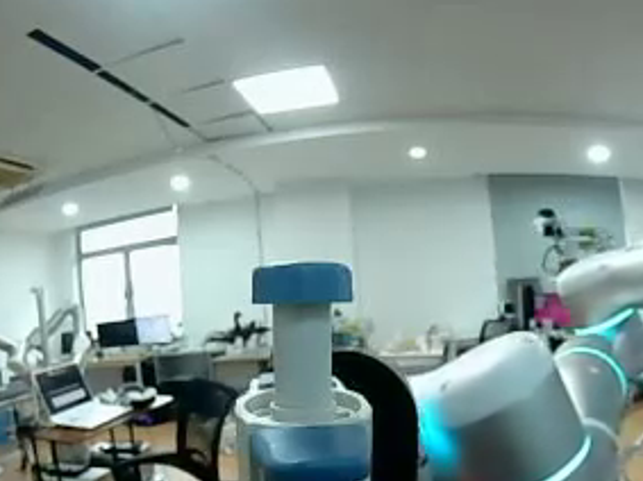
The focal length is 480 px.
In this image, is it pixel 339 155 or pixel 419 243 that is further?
pixel 419 243

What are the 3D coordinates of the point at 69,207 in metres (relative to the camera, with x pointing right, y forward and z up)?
(-2.771, 4.895, 0.507)

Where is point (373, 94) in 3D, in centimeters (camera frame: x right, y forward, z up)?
(37.5, 340.0, 108.3)

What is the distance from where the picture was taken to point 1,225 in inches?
193.32

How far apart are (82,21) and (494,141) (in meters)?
3.477

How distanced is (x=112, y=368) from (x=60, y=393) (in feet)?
11.831

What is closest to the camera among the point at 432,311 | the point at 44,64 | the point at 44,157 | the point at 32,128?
the point at 44,64

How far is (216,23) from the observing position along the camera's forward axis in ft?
7.491

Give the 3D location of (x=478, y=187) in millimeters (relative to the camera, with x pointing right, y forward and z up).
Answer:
(1768, 5331, 673)

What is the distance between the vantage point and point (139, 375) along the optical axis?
16.539 feet

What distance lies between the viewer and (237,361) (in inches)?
154.78

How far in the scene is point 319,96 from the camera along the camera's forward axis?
3.263 metres

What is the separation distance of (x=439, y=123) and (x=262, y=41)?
175.4cm

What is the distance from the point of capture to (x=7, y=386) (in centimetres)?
294.9

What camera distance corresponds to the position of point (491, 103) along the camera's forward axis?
11.594 feet

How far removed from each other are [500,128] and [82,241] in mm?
5105

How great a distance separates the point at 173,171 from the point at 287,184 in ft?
4.794

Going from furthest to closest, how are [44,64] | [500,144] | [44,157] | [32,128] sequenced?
[500,144] → [44,157] → [32,128] → [44,64]

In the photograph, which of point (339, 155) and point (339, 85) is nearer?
point (339, 85)

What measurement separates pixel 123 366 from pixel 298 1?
4554 mm

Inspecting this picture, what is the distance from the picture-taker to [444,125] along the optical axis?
3.787 meters

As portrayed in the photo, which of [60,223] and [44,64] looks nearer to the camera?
[44,64]

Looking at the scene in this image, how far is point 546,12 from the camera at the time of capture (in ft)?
7.172
